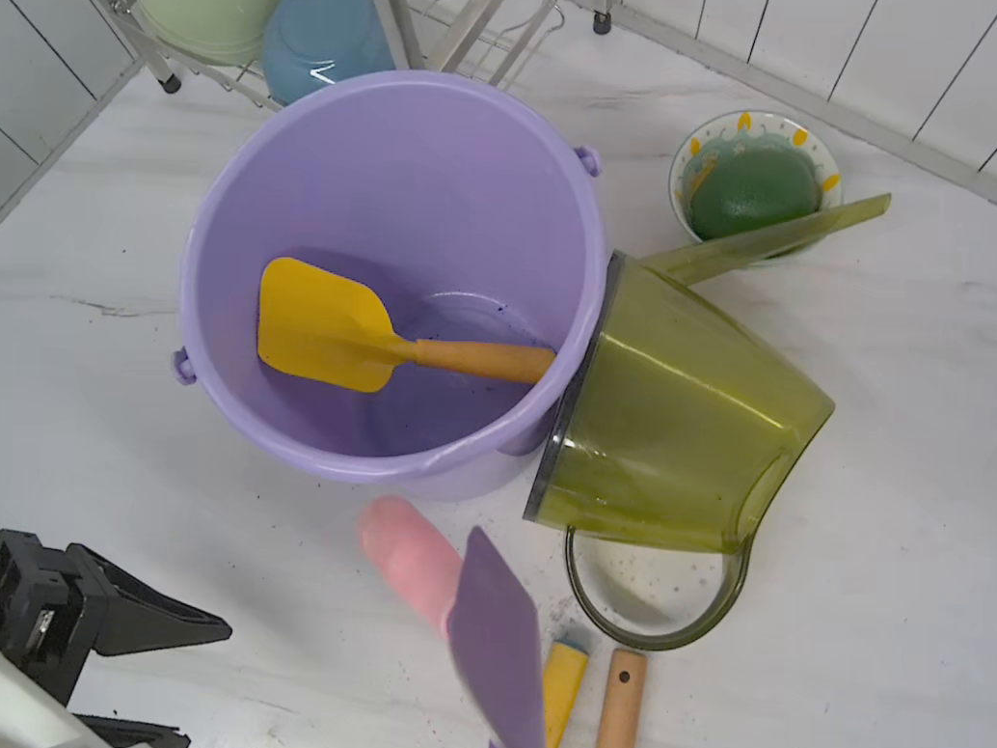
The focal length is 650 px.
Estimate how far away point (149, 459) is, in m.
0.48
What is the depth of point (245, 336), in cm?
35.4
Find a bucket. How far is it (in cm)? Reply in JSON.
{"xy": [410, 179], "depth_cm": 40.2}
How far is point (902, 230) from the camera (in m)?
0.51
